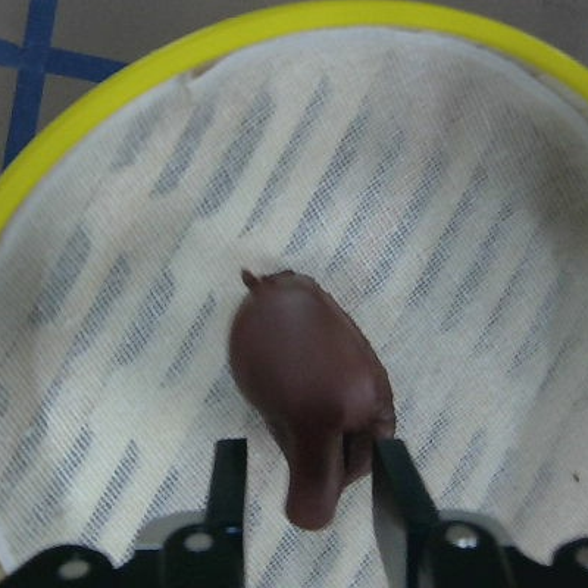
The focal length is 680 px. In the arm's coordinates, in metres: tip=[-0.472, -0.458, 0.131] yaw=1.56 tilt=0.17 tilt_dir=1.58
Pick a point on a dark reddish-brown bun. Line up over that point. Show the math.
Dark reddish-brown bun: at (306, 377)
Going straight down, the gripper lands at: (297, 460)
Offset right in the image ≈ 0.002 m
Offset up in the image ≈ 0.022 m
Image right, in the arm's axes = (cos(yaw), sin(yaw)) = (cos(1.56), sin(1.56)) = (0.011, 1.000)
Image up, in the arm's axes = (-sin(yaw), cos(yaw)) = (-1.000, 0.011)
Move = offset right * image right + offset up * image up = 0.002 * (0.011, 1.000) + 0.022 * (-1.000, 0.011) = (-0.022, 0.002) m
Target = tip + move = (-0.472, -0.458) + (-0.022, 0.002) = (-0.494, -0.456) m
Length of the move = sqrt((-0.022)^2 + 0.002^2) = 0.022 m
Lined up before moving (within 0.02 m)? 0.022 >= 0.02, so no
